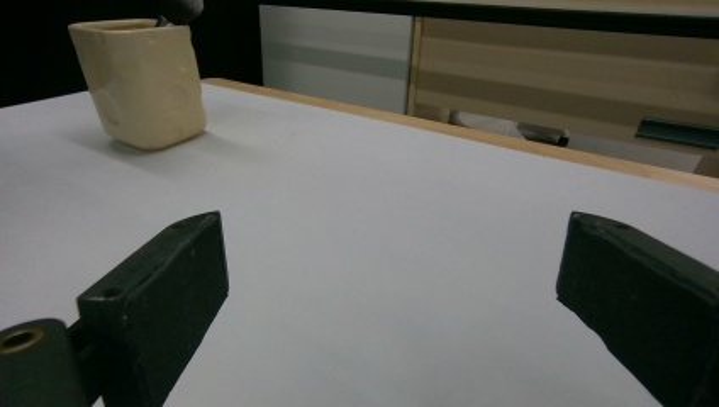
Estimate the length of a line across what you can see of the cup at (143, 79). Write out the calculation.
True span ≈ 10.2 cm
Endpoints: (89, 92), (197, 68)
Span in the image = sqrt((197 - 89)^2 + (92 - 68)^2) = 111 px
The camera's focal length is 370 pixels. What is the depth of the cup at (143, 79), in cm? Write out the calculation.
Distance = focal length * true span / span in the image = 370 * 10.2 / 111 = 34.0 cm
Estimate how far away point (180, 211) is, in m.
0.28
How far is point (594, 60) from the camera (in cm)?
119.3
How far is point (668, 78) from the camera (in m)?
1.12
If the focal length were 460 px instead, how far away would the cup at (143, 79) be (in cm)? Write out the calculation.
Distance = focal length * true span / span in the image = 460 * 10.2 / 111 = 42.3 cm
